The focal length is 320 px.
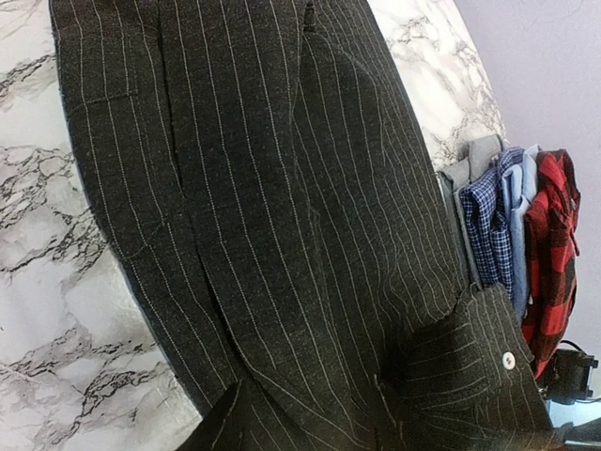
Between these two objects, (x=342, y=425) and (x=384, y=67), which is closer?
(x=342, y=425)

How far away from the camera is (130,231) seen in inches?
4.54

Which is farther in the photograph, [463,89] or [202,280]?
[463,89]

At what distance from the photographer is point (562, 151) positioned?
319 millimetres

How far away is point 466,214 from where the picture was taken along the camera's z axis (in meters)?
0.281

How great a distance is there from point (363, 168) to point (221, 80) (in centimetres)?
10.8

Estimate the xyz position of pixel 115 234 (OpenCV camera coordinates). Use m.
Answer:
(-0.077, 0.001, 0.112)

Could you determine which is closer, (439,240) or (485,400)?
(485,400)

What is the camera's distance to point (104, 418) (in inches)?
4.50

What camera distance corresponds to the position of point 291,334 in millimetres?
152

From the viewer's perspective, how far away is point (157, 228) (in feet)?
0.410

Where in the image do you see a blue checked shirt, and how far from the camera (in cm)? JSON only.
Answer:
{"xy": [490, 221], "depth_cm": 27.2}

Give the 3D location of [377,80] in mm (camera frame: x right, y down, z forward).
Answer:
(58, -122, 232)

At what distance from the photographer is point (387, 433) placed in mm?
69

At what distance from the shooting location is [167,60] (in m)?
0.131

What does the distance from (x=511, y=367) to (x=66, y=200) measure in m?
0.260

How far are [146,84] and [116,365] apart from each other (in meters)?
0.135

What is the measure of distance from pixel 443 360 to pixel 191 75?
21.1 cm
